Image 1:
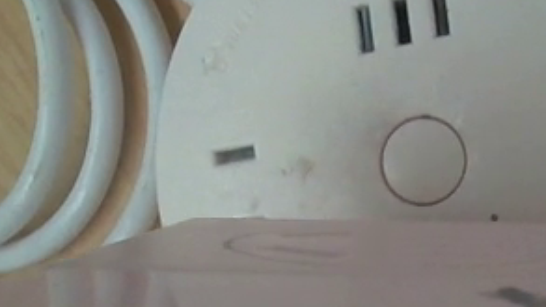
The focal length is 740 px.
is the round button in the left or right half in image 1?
Right

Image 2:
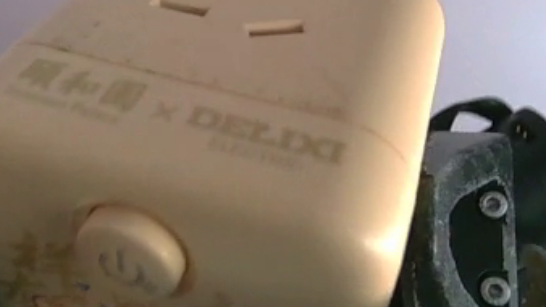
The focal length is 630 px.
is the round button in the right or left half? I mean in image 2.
Left

